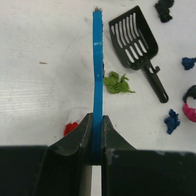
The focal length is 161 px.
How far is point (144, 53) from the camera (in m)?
0.380
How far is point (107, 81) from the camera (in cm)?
31.1
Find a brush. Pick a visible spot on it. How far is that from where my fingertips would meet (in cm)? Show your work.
Where the fingertips would meet: at (98, 118), depth ~ 14.9 cm
Brush: at (97, 61), depth ~ 13.6 cm
Ahead = object depth - fingertip depth = 13.6 - 14.9 = -1.3 cm
Right of the fingertips ~ 0.0 cm
Down from the fingertips ~ -4.9 cm
Straight-line distance = sqrt(ahead**2 + right**2 + down**2) = sqrt((-1.3)**2 + 0.0**2 + (-4.9)**2) = 5.1 cm
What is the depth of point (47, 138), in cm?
27.7
